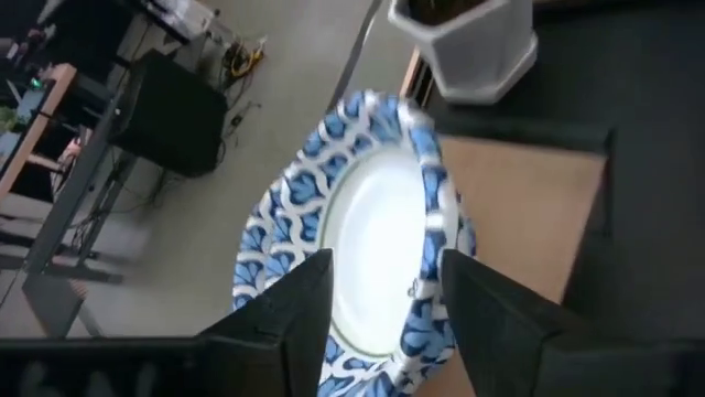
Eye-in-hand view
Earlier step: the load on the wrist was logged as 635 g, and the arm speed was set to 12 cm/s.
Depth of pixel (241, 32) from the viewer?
281.6 centimetres.
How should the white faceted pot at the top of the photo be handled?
Keep it upright and move it slowly so that nothing inside spills out.
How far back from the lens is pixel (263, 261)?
28.3 centimetres.
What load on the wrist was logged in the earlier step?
635 g
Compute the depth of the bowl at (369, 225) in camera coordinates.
26.2 centimetres.
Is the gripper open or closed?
The gripper is open, with a wide gap between its two fingers.
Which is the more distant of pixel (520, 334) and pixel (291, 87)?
Pixel (291, 87).
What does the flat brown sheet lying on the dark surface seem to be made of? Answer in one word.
Cardboard
